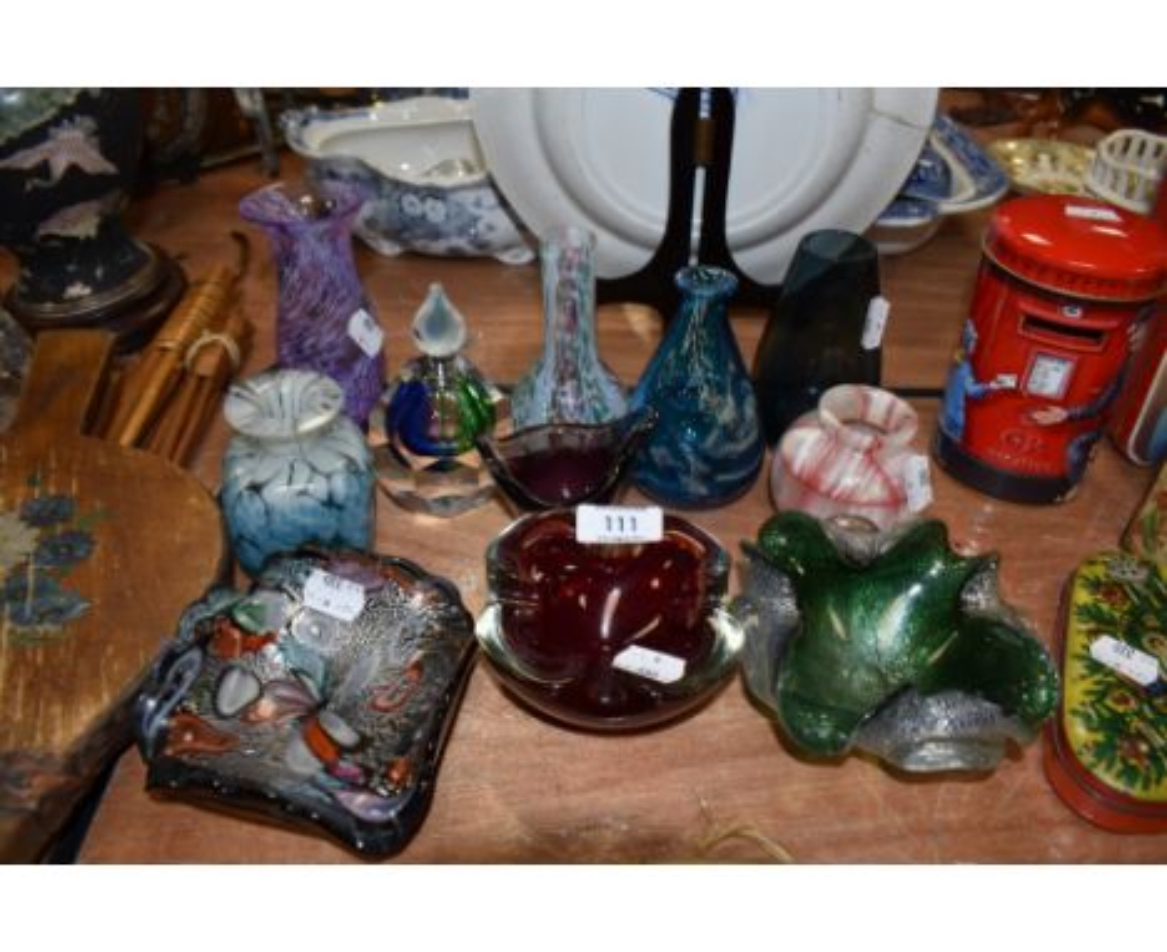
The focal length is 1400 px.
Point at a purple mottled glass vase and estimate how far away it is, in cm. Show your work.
Pixel: (322, 287)
Edges: (288, 185), (362, 427)
Span in pixels = √((362 − 288)² + (427 − 185)²) = 253 px
Real span ≈ 15.0 cm
Distance = focal length × real span ÷ span in pixels = 1400 × 15.0 ÷ 253 = 83.0 cm
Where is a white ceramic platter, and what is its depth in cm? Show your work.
Pixel: (766, 170)
Edges: (487, 165), (911, 165)
Span in pixels = 911 − 487 = 424 px
Real span ≈ 26.2 cm
Distance = focal length × real span ÷ span in pixels = 1400 × 26.2 ÷ 424 = 86.5 cm
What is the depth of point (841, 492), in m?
0.737
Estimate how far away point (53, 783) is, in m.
0.648
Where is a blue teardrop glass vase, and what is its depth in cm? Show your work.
Pixel: (699, 402)
Edges: (696, 507), (704, 267)
Span in pixels = √((704 − 696)² + (507 − 267)²) = 240 px
Real span ≈ 13.1 cm
Distance = focal length × real span ÷ span in pixels = 1400 × 13.1 ÷ 240 = 76.4 cm
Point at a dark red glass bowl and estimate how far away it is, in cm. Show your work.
Pixel: (609, 621)
Edges: (489, 604), (741, 644)
Span in pixels = √((741 − 489)² + (644 − 604)²) = 255 px
Real span ≈ 12.9 cm
Distance = focal length × real span ÷ span in pixels = 1400 × 12.9 ÷ 255 = 70.8 cm
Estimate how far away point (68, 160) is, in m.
0.826
